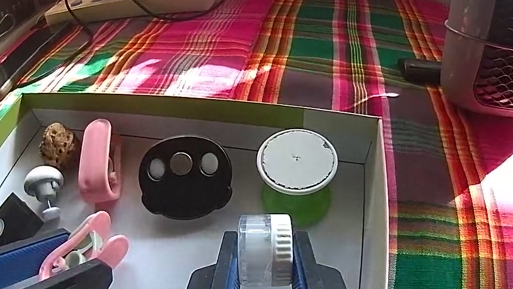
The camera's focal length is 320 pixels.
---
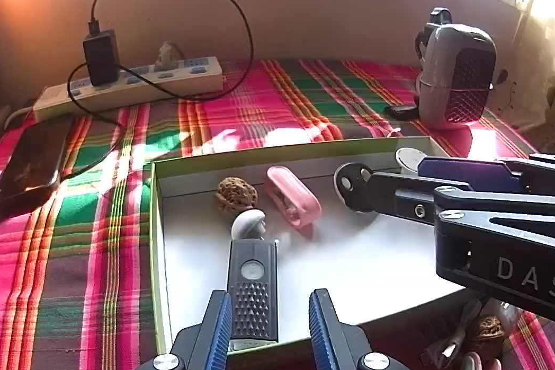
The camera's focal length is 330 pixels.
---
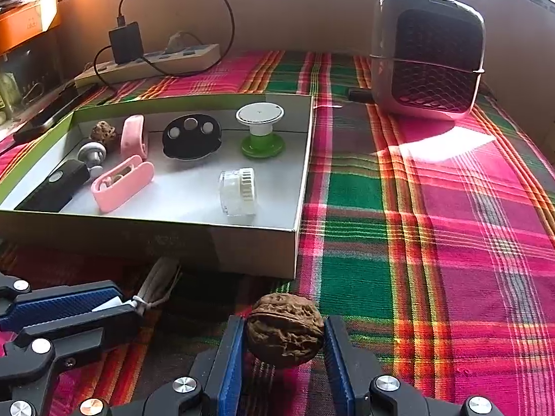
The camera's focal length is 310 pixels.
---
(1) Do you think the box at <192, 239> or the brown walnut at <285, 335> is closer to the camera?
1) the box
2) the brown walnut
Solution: 2
